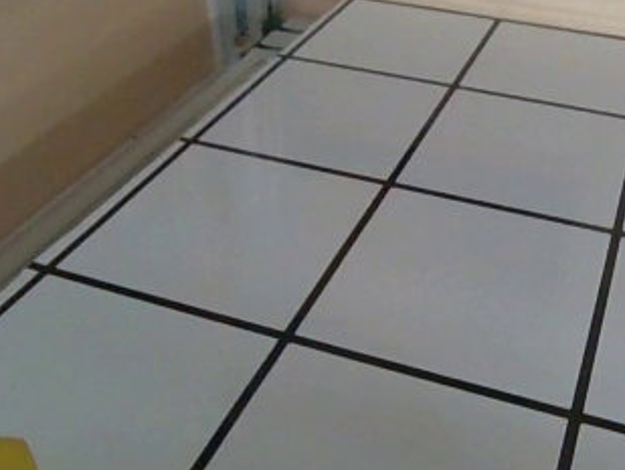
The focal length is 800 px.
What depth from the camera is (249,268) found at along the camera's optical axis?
1.021 ft

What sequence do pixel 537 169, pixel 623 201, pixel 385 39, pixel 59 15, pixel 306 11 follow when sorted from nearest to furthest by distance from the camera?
pixel 623 201 → pixel 537 169 → pixel 59 15 → pixel 385 39 → pixel 306 11

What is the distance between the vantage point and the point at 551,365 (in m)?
0.261

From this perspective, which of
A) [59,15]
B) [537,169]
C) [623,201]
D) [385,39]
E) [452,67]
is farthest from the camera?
[385,39]

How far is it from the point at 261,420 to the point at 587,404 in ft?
0.334

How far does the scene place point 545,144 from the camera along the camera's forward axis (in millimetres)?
370

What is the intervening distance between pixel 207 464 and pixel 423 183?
0.525ft

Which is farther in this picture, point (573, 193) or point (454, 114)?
point (454, 114)

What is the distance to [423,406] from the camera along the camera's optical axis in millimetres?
252

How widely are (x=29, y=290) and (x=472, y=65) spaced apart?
0.854 ft

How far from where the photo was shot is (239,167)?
0.368 meters

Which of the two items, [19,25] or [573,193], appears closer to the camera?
[573,193]

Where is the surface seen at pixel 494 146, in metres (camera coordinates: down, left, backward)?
(-0.042, -0.086, -0.371)

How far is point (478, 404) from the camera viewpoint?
0.251 meters

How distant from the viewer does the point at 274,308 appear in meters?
0.292

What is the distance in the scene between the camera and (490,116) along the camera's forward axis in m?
0.394

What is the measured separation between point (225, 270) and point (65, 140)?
0.542ft

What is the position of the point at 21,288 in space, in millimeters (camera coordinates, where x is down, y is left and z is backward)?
(19, 105, -309)

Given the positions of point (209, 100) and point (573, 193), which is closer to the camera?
point (573, 193)

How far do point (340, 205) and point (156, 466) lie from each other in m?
0.137

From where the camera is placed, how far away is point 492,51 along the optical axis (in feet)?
1.492

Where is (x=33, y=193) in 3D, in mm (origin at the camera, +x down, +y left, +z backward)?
(-21, 136, -417)

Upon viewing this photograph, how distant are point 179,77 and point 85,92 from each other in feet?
0.280
